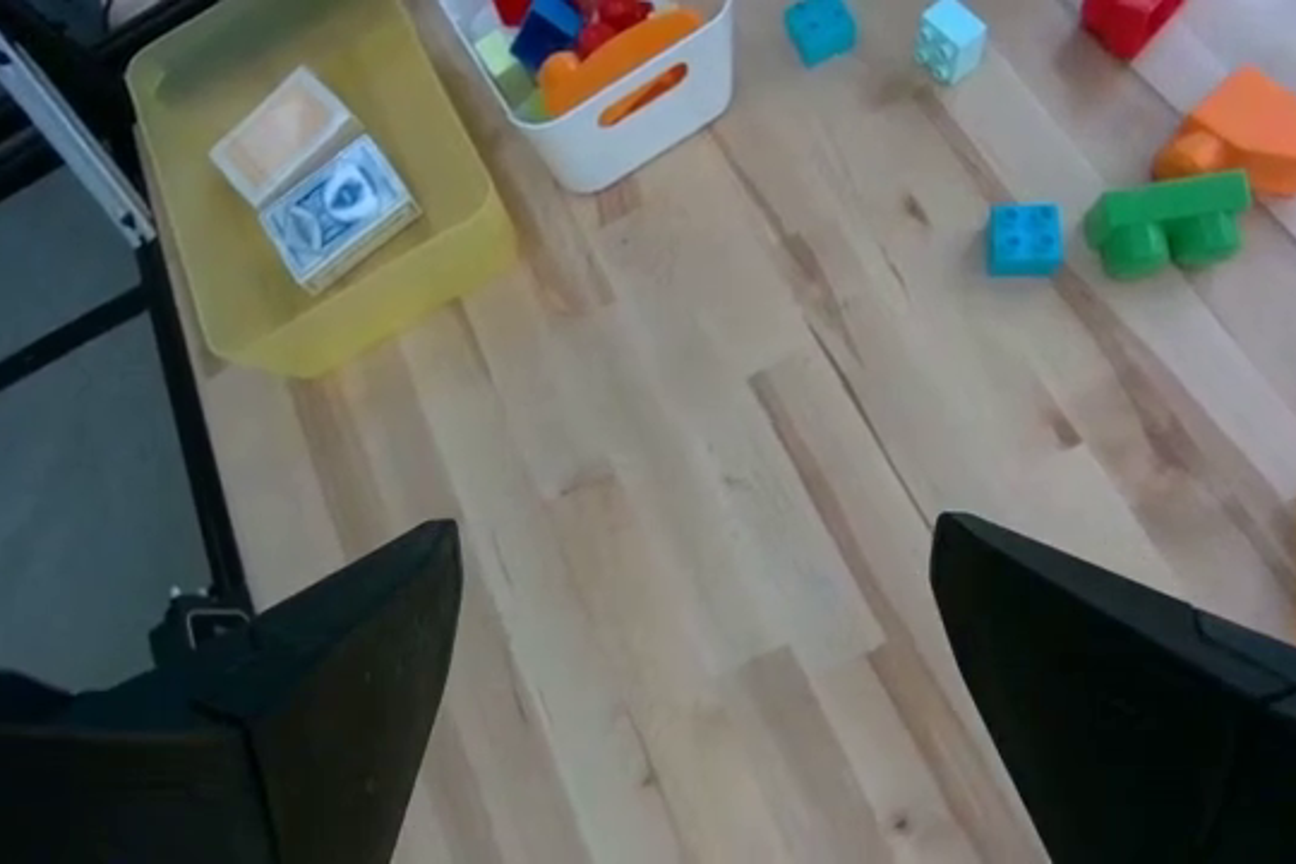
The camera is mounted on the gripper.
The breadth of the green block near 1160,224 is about 4.3 cm.
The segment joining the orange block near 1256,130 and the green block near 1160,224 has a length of 6.5 cm.
